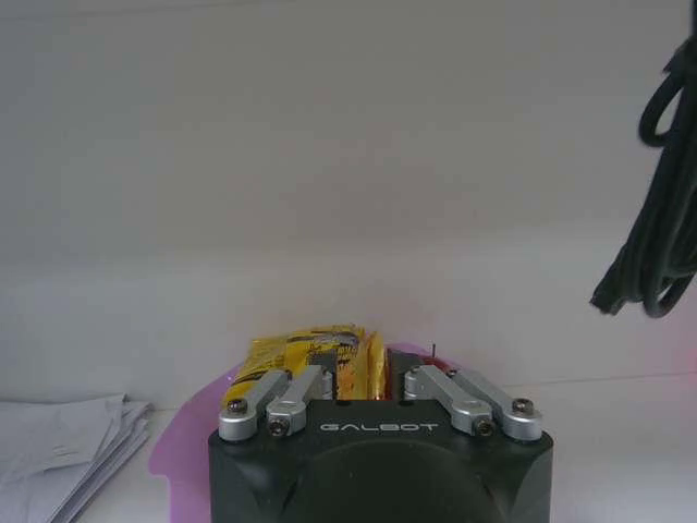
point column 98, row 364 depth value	0.438 m.
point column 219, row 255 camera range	0.412 m.
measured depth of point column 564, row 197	0.397 m.
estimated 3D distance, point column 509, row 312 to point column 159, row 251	0.349 m.
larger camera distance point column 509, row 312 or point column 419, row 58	Point column 509, row 312.
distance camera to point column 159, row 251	0.409 m.
